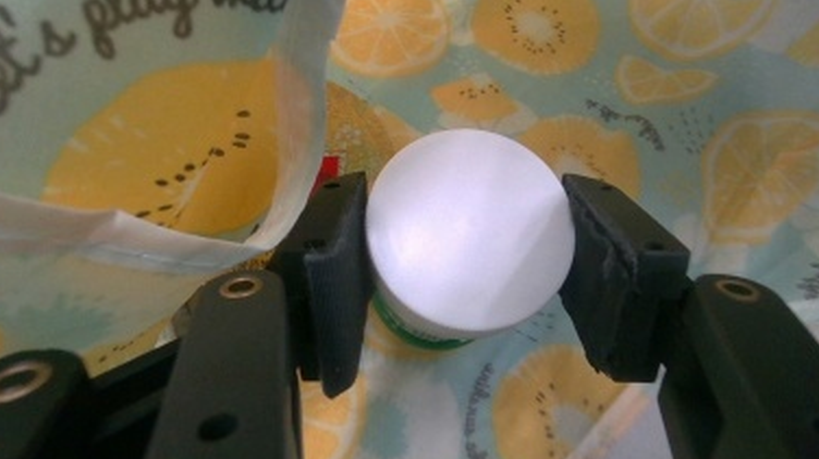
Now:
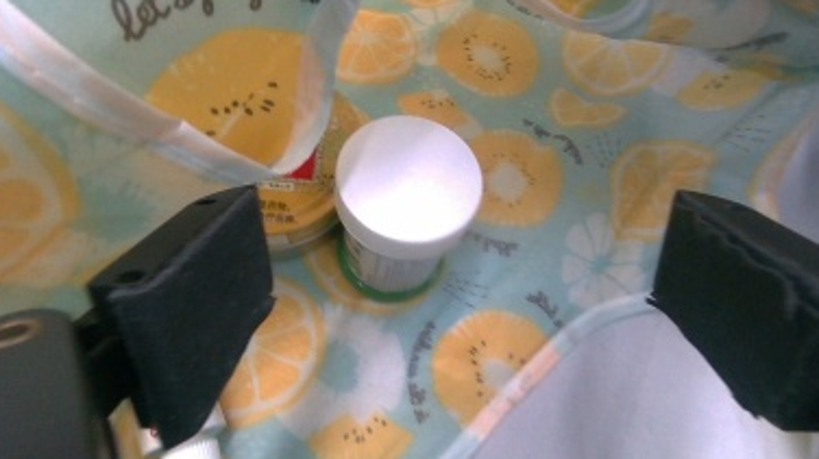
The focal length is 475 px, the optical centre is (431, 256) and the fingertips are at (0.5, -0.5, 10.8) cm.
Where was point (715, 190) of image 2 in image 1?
out of view
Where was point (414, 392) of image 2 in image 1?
[474, 454]
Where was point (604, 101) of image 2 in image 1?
[688, 66]
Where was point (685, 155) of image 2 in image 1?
[801, 129]
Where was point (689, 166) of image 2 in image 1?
[807, 143]
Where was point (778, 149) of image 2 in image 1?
out of view
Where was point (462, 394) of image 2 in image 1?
[531, 455]
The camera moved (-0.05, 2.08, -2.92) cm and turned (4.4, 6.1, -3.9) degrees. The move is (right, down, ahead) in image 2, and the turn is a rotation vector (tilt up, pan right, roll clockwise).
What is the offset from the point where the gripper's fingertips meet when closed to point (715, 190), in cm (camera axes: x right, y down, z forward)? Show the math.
Match in image 1: out of view, so can't triangulate
Depth ≈ 19.8 cm
Right of the camera ≈ 12.0 cm
Down from the camera ≈ -2.8 cm
From the fingertips = (right, down, depth) - fingertips = (12.0, -2.8, 19.8) - (0.5, -0.5, 10.8) = (11.5, -2.3, 9.0) cm
Between the fingers? no
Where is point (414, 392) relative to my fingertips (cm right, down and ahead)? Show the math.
Match in image 1: (474, 454)
Lens distortion: small
With the camera's turn undone = (474, 454) rotated by (-4.4, -6.1, 3.9) degrees = (409, 499)
Shift in y = 499 - 392 = 107 px
Pixels from centre = 499 - 256 = 243 px
Depth = (focal length · move down - pixels from centre · move ahead) / shift = (475 · 2.08 - 243 · (-2.92)) / 107 = (988 - (-709.56)) / 107 = 1697.56 / 107 = 15.9 cm
Right of the camera = (x - centre x) · depth / focal length = (414 - 431) · 15.9 / 475 = -0.6 cm
Down from the camera = (y - centre y) · depth / focal length = (392 - 256) · 15.9 / 475 = 4.6 cm
From the fingertips = (right, down, depth) - fingertips = (-0.6, 4.6, 15.9) - (0.5, -0.5, 10.8) = (-1.1, 5.1, 5.1) cm
Between the fingers? no
